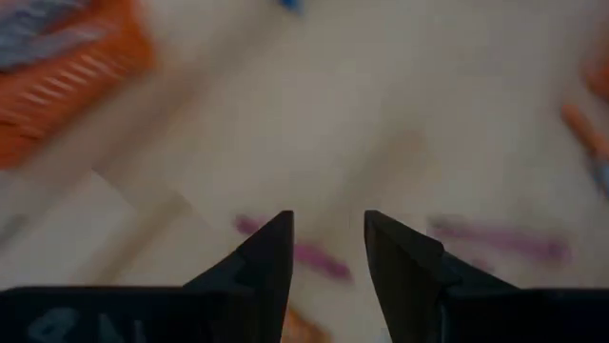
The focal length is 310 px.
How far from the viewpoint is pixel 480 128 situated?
0.701 ft

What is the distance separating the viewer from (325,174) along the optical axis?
0.206 meters

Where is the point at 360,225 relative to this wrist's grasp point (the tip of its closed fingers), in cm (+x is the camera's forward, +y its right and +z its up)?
(9.3, 2.5, -1.4)

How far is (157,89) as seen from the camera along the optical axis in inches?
8.24

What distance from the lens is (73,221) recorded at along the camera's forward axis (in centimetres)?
19.6

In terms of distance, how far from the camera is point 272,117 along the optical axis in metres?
0.210

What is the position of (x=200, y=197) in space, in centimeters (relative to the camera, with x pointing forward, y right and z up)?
(20.1, -6.9, -1.5)

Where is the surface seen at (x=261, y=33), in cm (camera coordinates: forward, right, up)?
(21.7, -3.2, 9.9)

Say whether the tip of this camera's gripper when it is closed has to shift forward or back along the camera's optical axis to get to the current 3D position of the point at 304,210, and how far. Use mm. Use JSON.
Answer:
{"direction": "forward", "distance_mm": 93}

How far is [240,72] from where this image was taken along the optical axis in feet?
0.698

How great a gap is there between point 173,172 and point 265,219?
0.068 metres

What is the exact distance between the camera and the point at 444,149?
0.211 m

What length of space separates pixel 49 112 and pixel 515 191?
0.982 ft

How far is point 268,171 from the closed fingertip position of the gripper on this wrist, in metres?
0.104

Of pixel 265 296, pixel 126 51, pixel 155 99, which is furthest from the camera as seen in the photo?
pixel 155 99

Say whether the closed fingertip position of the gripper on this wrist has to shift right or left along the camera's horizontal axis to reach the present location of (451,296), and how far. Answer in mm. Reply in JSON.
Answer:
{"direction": "right", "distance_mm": 17}

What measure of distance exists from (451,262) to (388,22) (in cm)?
20.3

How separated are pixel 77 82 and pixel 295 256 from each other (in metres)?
0.163

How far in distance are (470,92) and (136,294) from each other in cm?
23.8

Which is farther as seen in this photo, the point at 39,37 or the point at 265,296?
the point at 39,37

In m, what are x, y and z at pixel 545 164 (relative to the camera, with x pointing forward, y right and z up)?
(0.212, 0.166, 0.007)

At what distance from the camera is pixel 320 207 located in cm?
20.3

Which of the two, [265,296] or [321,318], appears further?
[321,318]

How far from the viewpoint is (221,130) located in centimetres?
20.7

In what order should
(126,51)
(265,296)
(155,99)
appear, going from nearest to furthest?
(265,296) → (126,51) → (155,99)

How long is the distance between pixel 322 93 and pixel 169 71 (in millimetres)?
106
